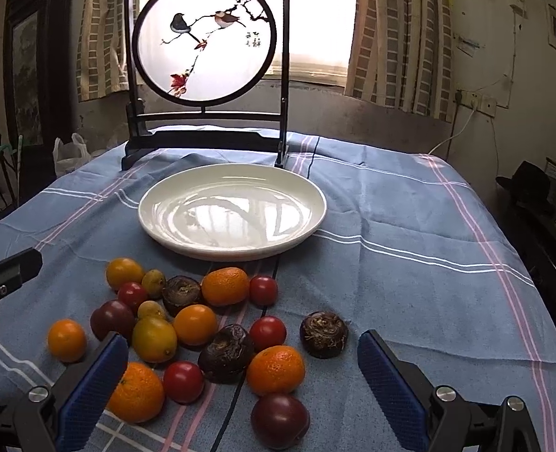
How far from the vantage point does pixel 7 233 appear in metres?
0.324

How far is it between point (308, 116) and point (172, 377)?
3.924 feet

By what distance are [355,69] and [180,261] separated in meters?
0.978

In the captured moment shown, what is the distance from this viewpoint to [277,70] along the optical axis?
111.0 centimetres

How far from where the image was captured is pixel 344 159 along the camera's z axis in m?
0.657

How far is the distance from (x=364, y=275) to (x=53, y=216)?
0.487 metres

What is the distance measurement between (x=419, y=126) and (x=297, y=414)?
4.076 ft

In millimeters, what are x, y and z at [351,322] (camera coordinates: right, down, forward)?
(69, 86, 247)

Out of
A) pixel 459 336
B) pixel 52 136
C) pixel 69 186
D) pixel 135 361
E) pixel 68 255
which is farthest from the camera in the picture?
pixel 52 136

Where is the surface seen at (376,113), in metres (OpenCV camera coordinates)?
(0.430, -0.485, 1.122)

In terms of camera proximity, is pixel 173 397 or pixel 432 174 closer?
pixel 173 397

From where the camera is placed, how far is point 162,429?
0.151 m

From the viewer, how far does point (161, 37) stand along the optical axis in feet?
1.534

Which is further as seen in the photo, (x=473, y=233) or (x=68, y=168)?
(x=68, y=168)

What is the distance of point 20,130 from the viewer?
1.212m

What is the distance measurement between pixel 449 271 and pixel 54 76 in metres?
1.828

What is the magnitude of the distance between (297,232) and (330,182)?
0.206m

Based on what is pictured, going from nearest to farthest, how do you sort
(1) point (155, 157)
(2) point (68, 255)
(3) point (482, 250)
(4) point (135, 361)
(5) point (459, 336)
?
1. (4) point (135, 361)
2. (5) point (459, 336)
3. (2) point (68, 255)
4. (3) point (482, 250)
5. (1) point (155, 157)

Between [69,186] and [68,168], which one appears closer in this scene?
[69,186]

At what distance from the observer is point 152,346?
0.614 feet

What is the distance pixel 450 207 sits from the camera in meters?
0.480

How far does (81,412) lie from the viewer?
0.056 meters

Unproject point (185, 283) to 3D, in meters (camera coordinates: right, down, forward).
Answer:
(-0.088, 0.054, 0.259)
